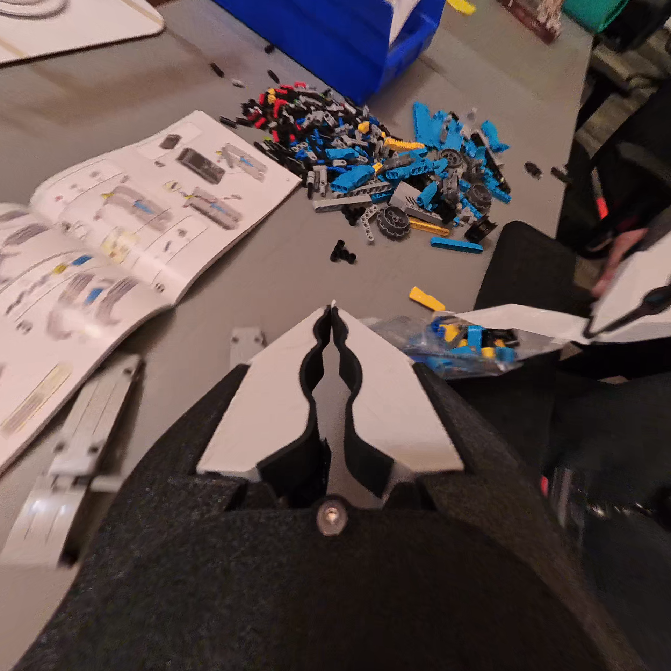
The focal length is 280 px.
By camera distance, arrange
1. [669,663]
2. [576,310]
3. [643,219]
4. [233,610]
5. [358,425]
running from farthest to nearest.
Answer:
[643,219] → [576,310] → [669,663] → [358,425] → [233,610]

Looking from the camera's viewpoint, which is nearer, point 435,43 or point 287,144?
point 287,144

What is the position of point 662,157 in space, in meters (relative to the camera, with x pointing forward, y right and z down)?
(0.862, 1.000, -0.544)

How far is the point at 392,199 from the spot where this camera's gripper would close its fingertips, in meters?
0.220

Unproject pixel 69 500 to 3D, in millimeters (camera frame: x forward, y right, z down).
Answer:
(149, -141, 87)

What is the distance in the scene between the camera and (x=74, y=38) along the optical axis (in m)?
0.275

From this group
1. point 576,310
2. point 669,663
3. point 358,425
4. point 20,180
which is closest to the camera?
point 358,425

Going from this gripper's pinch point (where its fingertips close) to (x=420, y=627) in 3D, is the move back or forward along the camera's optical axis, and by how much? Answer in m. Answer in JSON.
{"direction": "back", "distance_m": 0.113}

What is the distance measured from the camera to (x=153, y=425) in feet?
0.620

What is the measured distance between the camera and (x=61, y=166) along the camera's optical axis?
0.231 metres

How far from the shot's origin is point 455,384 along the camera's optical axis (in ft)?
0.843

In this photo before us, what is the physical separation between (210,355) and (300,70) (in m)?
0.398

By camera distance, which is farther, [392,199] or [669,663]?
[392,199]

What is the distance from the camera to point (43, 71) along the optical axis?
0.257 meters

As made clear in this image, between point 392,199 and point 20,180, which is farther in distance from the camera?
point 392,199

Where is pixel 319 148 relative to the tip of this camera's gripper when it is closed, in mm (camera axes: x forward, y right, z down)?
(169, -18, -199)

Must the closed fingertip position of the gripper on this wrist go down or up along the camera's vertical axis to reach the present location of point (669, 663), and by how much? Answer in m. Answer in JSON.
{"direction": "down", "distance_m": 0.200}

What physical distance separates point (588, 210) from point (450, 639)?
1.320 m

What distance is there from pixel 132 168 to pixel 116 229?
6.6 cm

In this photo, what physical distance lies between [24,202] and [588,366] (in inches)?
25.29

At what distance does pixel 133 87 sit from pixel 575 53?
106.8 centimetres

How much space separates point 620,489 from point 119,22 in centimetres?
64.1

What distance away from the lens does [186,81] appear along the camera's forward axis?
30.5 centimetres

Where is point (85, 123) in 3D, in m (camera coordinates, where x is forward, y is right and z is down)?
(0.251, -0.224, -0.189)

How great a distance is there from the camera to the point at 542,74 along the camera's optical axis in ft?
2.030

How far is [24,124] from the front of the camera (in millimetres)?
234

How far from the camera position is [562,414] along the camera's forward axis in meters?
0.278
